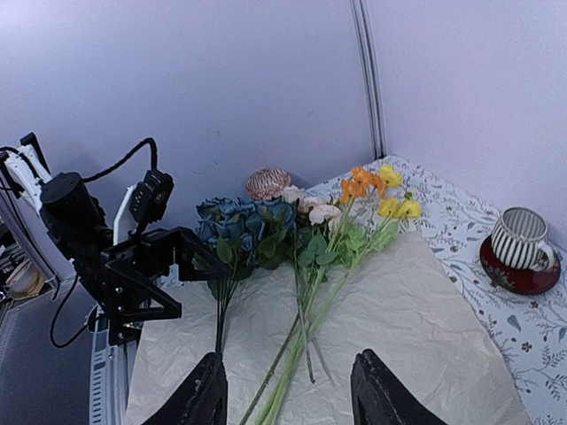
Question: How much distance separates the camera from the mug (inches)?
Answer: About 14.3 in from the camera.

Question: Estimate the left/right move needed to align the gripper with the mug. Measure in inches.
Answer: I'd say 14.2 in to the right.

